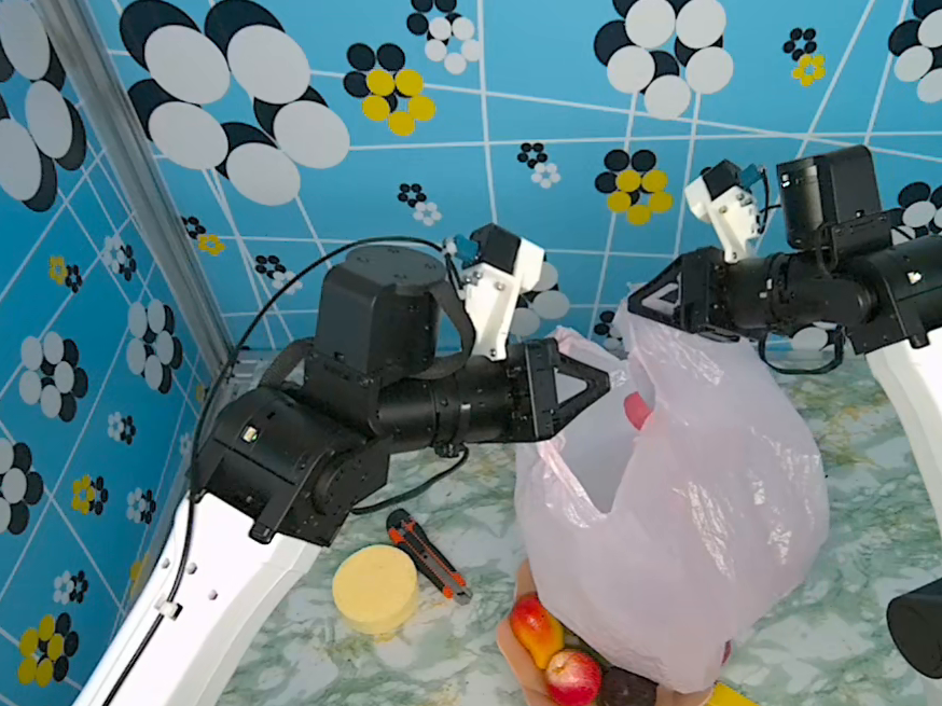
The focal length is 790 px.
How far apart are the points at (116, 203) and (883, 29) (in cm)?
94.0
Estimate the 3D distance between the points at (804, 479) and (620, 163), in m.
0.494
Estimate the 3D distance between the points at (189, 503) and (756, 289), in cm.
43.9
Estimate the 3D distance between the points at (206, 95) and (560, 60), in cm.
42.7
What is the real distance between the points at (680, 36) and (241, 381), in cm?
79.2
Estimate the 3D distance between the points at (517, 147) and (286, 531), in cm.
73.6
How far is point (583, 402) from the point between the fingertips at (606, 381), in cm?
3.2
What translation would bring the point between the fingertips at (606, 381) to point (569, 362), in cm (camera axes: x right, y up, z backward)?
-2.8, 1.1, 3.2
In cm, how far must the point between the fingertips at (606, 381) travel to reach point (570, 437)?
5.5
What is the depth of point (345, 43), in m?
0.909
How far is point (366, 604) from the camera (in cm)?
93.8
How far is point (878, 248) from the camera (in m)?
0.575
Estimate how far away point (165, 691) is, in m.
0.388
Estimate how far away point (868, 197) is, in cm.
56.5
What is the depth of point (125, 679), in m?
0.392
